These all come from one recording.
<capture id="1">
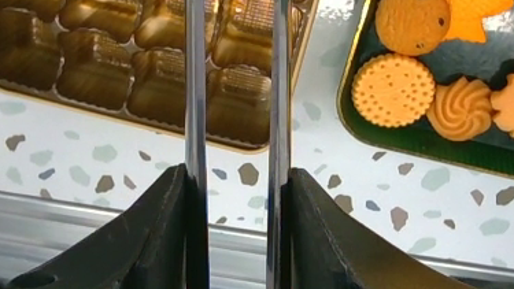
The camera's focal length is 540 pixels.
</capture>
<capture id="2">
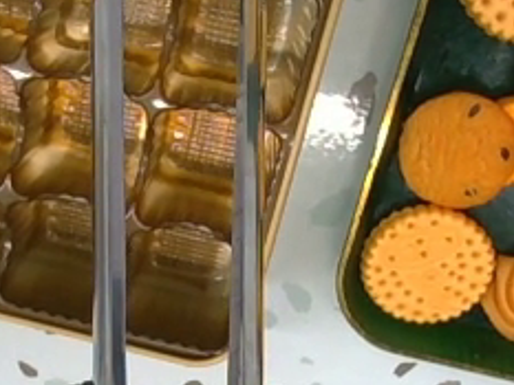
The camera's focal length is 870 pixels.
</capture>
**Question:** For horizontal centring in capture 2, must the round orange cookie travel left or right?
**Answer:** left

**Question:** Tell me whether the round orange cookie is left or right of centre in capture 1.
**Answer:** right

